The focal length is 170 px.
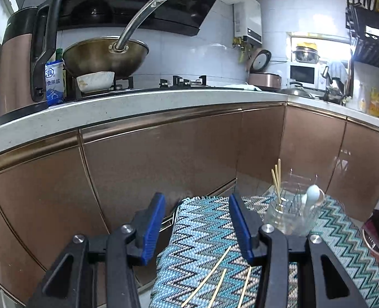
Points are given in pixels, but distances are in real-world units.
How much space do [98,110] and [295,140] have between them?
3.830 feet

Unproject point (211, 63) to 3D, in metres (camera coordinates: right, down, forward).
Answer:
(0.166, -0.709, 1.182)

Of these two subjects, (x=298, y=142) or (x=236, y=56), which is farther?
(x=236, y=56)

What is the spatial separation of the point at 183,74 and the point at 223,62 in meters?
0.448

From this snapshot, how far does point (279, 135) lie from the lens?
1.033 metres

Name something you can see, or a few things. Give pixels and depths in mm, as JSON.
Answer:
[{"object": "zigzag-patterned cloth", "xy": [199, 231], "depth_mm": 422}]

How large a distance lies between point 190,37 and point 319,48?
4.213 feet

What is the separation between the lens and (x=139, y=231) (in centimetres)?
8.1

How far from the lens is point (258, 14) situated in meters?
1.152

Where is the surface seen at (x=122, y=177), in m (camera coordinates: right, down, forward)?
(-0.158, 0.055, 0.376)

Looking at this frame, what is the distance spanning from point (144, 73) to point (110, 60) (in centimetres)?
50.9

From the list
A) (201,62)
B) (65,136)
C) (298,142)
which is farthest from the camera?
(201,62)

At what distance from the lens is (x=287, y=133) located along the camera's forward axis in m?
1.044

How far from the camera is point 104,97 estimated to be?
0.293 metres

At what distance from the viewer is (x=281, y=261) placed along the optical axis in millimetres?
52

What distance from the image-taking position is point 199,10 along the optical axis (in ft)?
2.487

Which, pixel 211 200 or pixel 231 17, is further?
pixel 231 17

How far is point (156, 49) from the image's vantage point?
34.12 inches
